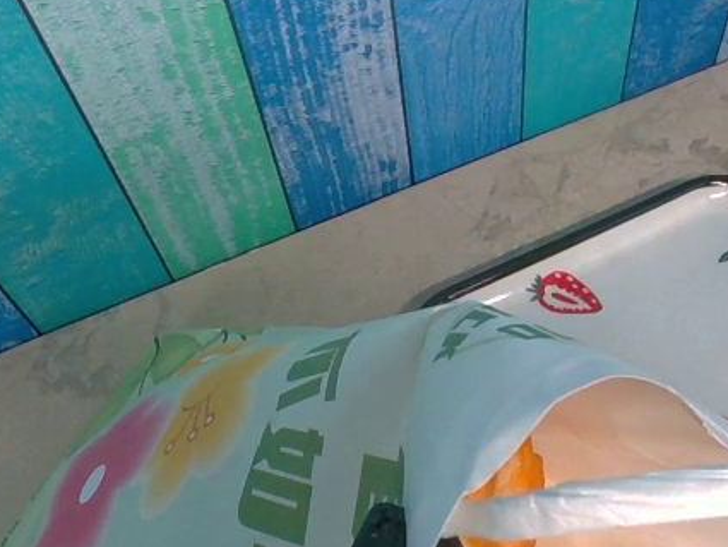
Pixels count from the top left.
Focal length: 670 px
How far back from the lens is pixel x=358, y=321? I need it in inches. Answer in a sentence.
Relative to the camera, pixel x=358, y=321 sits at a depth of 16.4 in.
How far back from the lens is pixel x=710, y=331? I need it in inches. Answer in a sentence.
Relative to the camera, pixel x=710, y=331 sits at a depth of 14.7 in.
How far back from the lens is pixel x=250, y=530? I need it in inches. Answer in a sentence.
Relative to the camera, pixel x=250, y=530 sits at a depth of 5.5 in.
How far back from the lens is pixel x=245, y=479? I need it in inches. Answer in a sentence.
Relative to the camera, pixel x=245, y=479 sits at a depth of 5.8 in.
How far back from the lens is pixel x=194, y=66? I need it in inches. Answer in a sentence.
Relative to the camera, pixel x=194, y=66 sits at a depth of 15.2 in.
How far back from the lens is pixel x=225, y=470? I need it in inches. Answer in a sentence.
Relative to the camera, pixel x=225, y=470 sits at a depth of 6.1 in.
